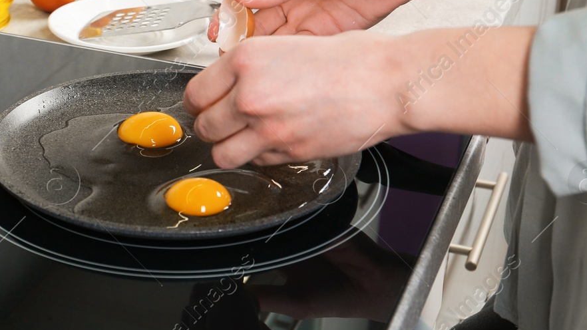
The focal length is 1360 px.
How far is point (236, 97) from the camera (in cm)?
88.5
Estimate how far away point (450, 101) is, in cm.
84.1
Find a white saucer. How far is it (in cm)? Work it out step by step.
Position in the image: (120, 44)
Opposite edges: (50, 18), (203, 31)
Apparent span = √((203 − 50)² + (31 − 18)²) = 154 px
Physical span ≈ 13.7 cm
Distance = focal length × physical span ÷ apparent span = 1360 × 13.7 ÷ 154 = 121.0 cm
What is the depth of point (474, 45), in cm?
83.7
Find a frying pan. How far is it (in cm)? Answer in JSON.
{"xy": [137, 173], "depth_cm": 97.4}
